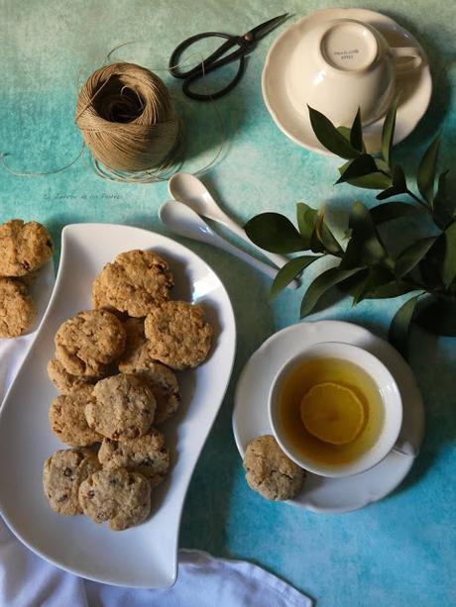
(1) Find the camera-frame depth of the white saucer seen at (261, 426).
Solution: approximately 688 mm
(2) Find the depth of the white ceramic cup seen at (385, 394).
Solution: approximately 648 mm
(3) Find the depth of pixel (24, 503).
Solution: approximately 694 mm
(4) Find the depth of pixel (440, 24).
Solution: approximately 727 mm
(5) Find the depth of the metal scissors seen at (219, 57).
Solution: approximately 741 mm
